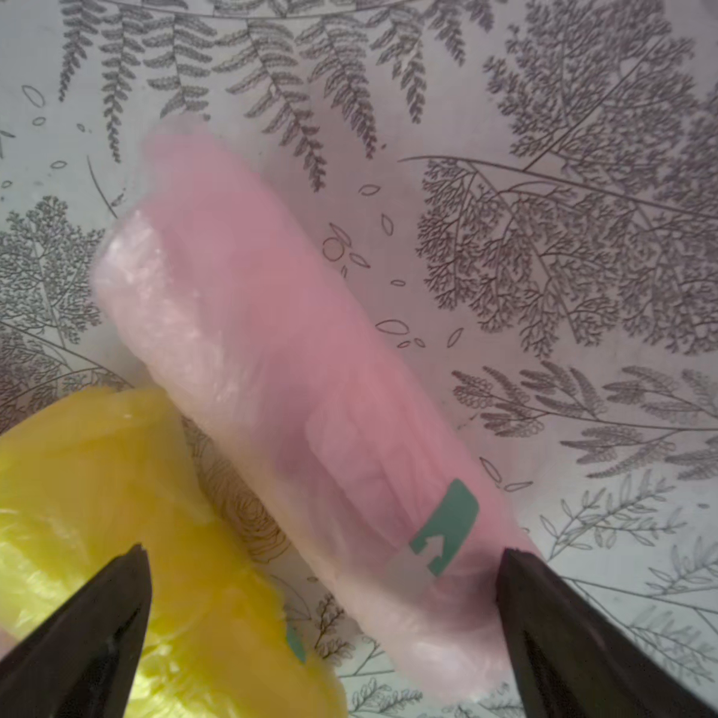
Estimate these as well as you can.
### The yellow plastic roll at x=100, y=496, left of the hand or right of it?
left

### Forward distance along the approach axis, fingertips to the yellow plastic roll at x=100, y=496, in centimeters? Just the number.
2.2

